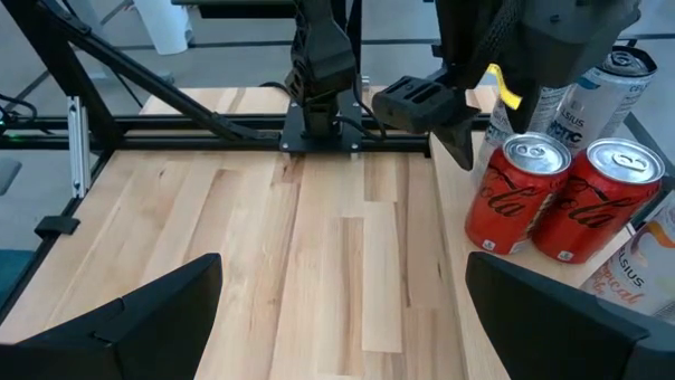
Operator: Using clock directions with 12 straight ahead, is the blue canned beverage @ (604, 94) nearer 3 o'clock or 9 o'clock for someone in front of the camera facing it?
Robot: 9 o'clock
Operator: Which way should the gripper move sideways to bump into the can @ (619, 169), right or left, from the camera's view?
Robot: Right
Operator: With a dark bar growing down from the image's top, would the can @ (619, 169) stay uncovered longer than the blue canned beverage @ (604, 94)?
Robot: Yes
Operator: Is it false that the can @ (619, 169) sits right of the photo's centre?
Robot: No
